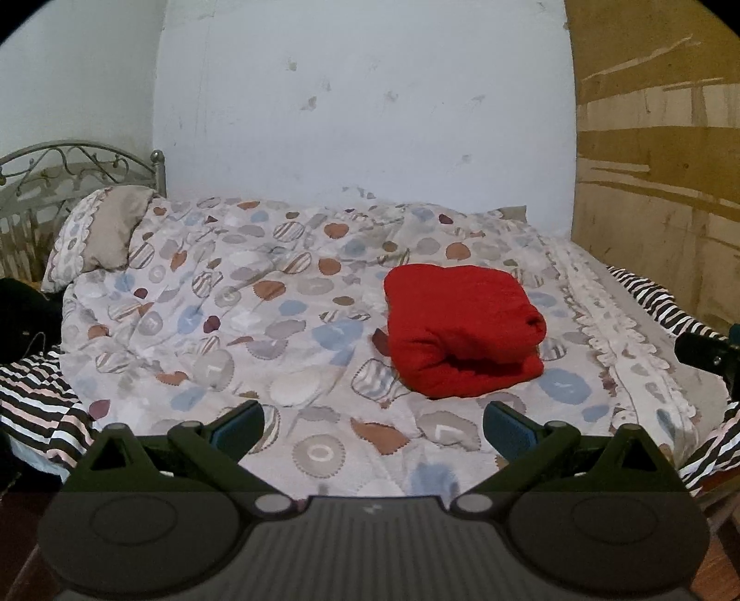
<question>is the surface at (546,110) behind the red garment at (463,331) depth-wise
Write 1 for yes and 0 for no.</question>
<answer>1</answer>
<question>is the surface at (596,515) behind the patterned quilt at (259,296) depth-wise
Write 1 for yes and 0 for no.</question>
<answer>0</answer>
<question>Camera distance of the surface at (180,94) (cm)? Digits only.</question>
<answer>141.7</answer>
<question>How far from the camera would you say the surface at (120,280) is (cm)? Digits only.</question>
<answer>68.2</answer>
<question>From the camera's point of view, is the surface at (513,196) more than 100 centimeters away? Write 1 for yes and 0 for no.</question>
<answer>1</answer>
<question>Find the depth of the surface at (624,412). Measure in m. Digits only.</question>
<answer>0.301</answer>
